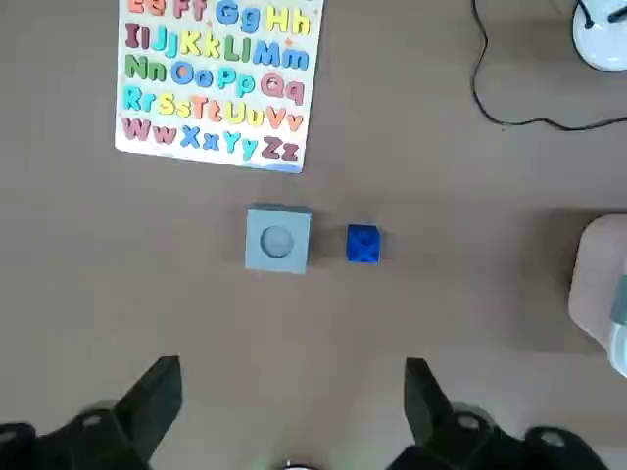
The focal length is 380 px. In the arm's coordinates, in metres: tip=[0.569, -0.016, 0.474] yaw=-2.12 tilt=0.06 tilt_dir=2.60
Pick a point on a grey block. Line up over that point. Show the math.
Grey block: pixel (278, 238)
Spot straight below the gripper: (314, 216)
Error right in the picture ≈ -0.051 m
Error up in the picture ≈ -0.023 m
Picture right, in the arm's axes = (cos(yaw), sin(yaw)) = (cos(-2.12), sin(-2.12)) = (-0.522, -0.853)
Picture up, in the arm's axes = (-sin(yaw), cos(yaw)) = (0.853, -0.522)
Move = error right × picture right + error up × picture up = -0.051 × (-0.522, -0.853) + (-0.023) × (0.853, -0.522) = (0.007, 0.056) m
Goal = tip + move = (0.569, -0.016) + (0.007, 0.056) = (0.576, 0.040) m
Length of the move = √(0.007² + 0.056²) = 0.056 m
Lined up already (within 0.02 m)? 0.056 ≥ 0.02, so no
